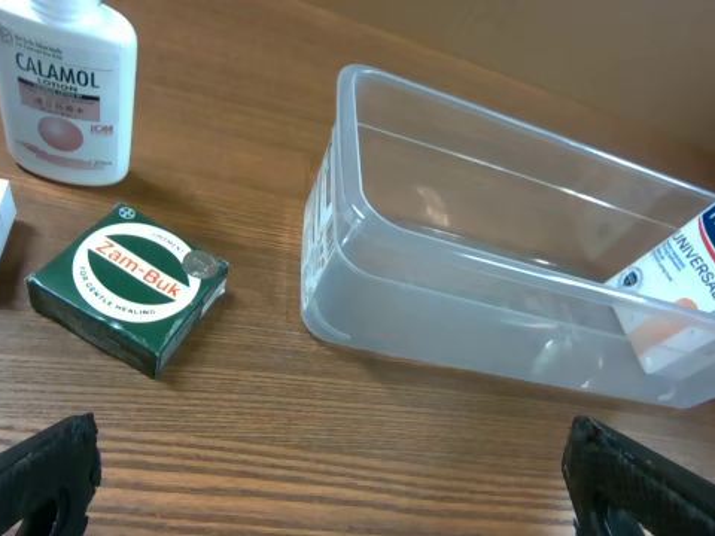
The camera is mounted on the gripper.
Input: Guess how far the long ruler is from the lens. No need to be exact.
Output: long ruler not found
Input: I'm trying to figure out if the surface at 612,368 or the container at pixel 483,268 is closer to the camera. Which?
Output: the container at pixel 483,268
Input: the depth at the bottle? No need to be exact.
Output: 21 cm
